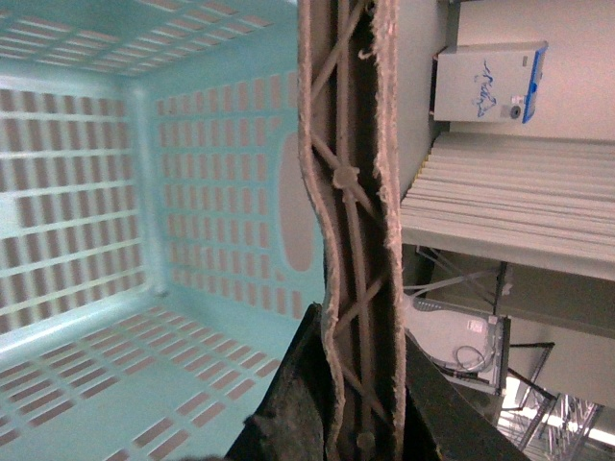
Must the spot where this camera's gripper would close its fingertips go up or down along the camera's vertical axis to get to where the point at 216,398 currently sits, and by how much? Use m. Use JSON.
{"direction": "down", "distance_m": 0.092}

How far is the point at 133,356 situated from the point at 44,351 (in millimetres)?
68

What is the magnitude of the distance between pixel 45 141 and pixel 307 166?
292 mm

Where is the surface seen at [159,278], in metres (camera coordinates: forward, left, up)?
(0.368, 0.141, -0.042)

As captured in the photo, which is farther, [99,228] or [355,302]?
[99,228]

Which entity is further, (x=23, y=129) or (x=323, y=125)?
(x=23, y=129)

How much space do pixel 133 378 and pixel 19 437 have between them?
6.9 centimetres

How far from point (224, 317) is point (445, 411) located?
28.6 centimetres

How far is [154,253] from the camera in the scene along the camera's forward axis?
1.187ft

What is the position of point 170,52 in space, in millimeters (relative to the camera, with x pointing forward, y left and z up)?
(267, 96, 128)

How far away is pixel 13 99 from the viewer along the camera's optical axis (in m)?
0.263

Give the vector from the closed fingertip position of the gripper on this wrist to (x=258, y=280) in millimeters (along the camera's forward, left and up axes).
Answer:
(210, 48, -16)

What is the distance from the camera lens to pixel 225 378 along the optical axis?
0.918 feet

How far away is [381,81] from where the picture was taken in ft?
0.231

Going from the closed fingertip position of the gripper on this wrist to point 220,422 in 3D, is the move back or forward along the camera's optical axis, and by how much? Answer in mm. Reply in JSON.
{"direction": "forward", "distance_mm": 144}

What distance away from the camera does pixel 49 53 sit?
0.826 ft

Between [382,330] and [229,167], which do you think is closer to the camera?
[382,330]

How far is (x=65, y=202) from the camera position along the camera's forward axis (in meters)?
0.302

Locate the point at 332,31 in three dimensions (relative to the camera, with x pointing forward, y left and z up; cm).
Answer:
(7.1, -0.5, 3.8)

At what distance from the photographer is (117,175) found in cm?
32.5

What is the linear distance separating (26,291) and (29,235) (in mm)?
42

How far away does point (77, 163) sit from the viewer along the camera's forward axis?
0.303m

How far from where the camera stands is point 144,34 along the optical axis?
0.236 metres

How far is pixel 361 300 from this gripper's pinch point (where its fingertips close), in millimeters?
31

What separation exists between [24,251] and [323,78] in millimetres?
304
